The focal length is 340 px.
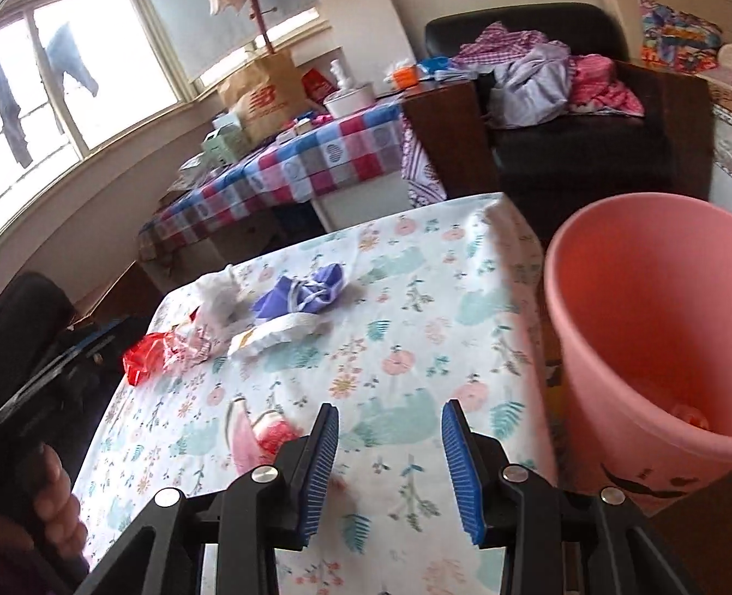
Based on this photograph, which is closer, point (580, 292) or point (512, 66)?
point (580, 292)

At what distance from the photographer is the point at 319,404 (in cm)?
22.8

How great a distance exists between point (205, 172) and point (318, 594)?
1564 millimetres

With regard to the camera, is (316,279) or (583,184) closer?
(316,279)

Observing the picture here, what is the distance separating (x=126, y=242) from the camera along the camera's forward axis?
1.26 m

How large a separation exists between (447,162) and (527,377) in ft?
2.58

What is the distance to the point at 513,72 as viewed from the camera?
0.84 meters

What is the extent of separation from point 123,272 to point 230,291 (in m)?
0.49

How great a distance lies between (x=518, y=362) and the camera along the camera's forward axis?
177mm

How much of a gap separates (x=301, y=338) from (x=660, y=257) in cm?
32.7

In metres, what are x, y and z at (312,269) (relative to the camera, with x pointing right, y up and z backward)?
(-0.059, 0.032, -0.371)

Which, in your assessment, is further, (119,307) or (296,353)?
(119,307)

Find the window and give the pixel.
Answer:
[61, 91]

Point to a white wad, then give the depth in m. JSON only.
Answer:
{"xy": [274, 334], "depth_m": 0.281}

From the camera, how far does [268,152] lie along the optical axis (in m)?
1.01

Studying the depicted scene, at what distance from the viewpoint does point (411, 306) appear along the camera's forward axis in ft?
0.87

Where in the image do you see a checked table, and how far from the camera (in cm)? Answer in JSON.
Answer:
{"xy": [301, 162], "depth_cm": 96.3}

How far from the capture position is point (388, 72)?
109.6 cm

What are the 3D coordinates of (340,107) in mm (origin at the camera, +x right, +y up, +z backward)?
(-95, 643, -1007)

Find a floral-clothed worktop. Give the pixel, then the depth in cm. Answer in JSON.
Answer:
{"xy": [415, 314], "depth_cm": 25.6}

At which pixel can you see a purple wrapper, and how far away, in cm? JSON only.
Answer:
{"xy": [301, 295], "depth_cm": 30.4}

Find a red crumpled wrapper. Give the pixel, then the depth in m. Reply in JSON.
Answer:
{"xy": [148, 355], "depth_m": 0.352}

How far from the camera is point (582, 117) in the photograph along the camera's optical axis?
28.60 inches
